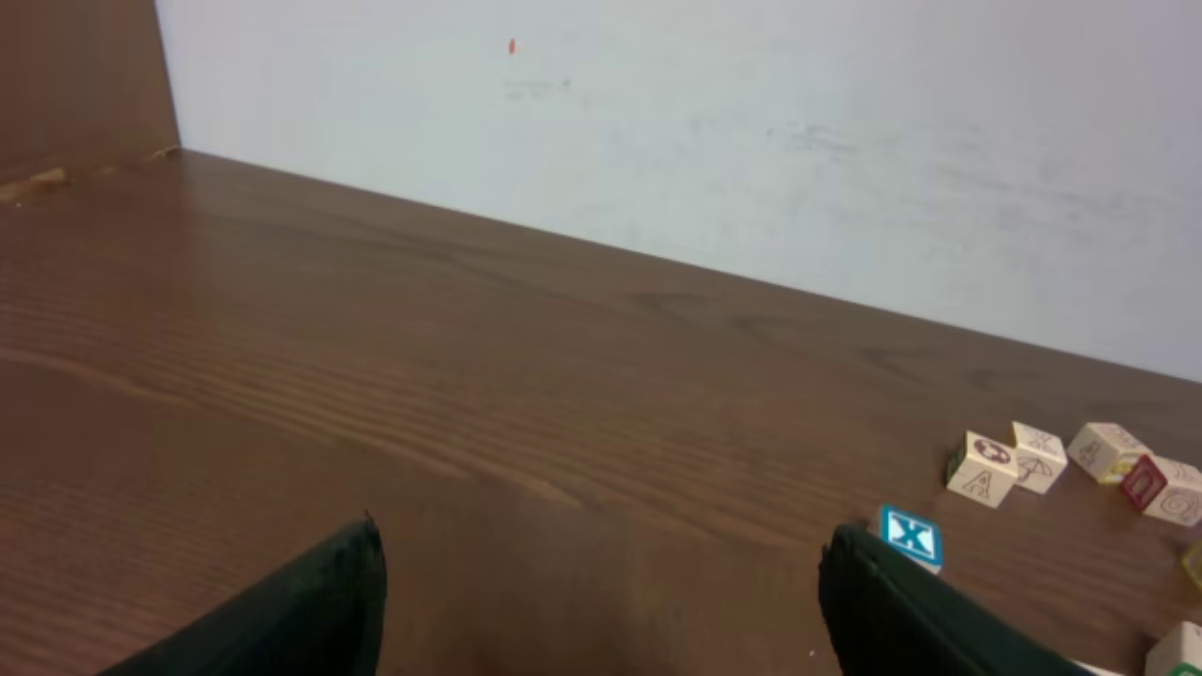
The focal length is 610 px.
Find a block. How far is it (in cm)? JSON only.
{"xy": [983, 468], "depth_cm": 36.7}
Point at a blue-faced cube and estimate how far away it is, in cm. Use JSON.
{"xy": [904, 528], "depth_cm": 30.5}
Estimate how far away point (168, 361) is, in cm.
36.9
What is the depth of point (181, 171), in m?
0.609
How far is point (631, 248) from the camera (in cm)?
61.9
